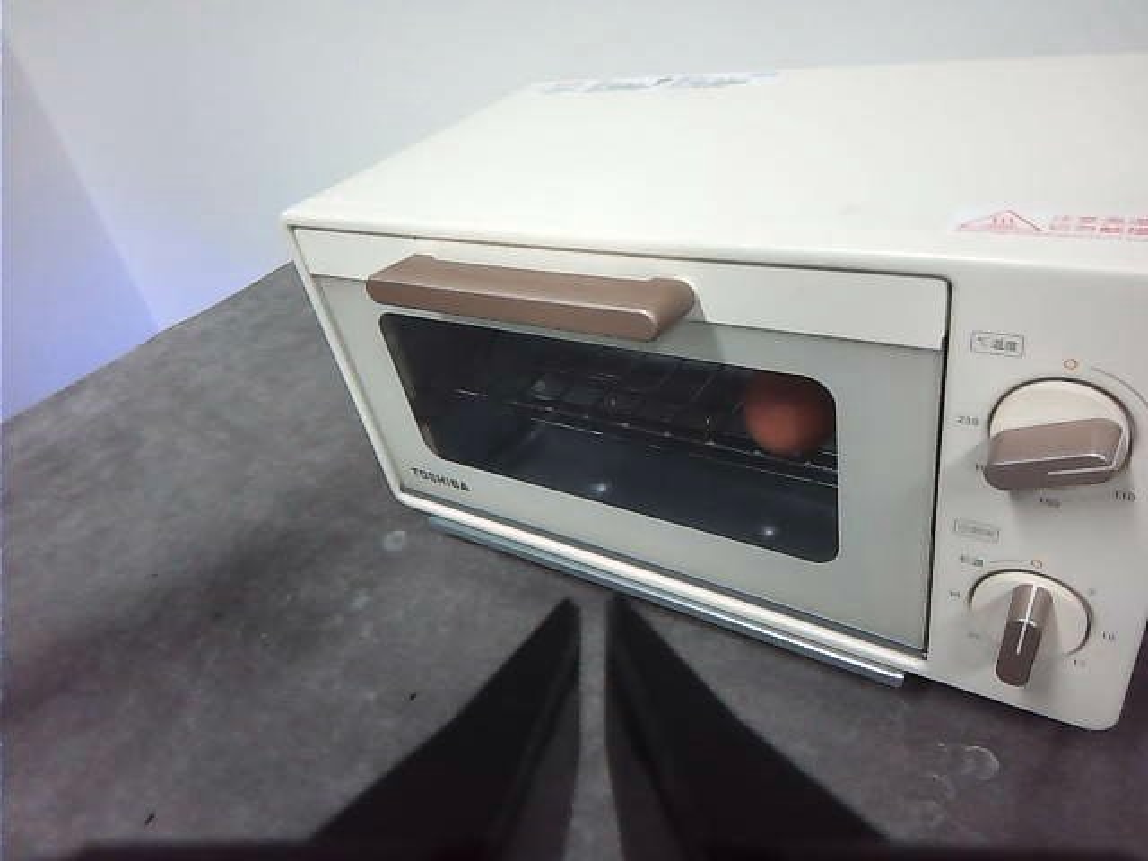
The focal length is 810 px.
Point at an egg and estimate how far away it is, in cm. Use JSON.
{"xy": [791, 417], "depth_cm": 28.7}
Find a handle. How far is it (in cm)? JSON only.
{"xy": [632, 309], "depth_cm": 25.8}
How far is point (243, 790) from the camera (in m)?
0.359
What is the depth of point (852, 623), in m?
0.327
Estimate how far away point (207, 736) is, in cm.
38.7
